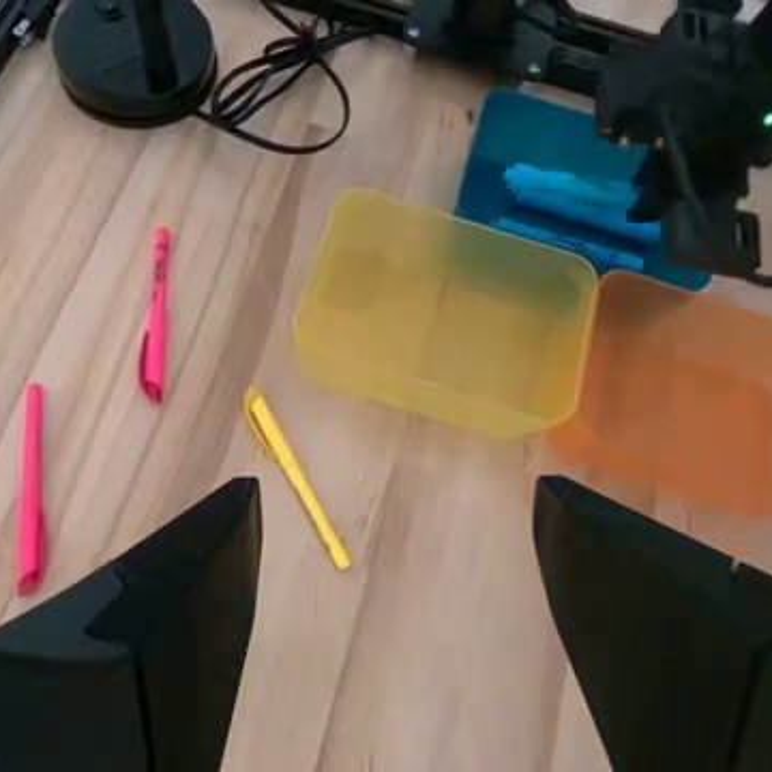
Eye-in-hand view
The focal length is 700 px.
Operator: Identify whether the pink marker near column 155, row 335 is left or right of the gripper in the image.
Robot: left
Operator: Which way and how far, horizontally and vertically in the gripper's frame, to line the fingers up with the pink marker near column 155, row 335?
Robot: 14 cm left, 7 cm down
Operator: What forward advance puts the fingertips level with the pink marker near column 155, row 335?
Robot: approx. 37 cm
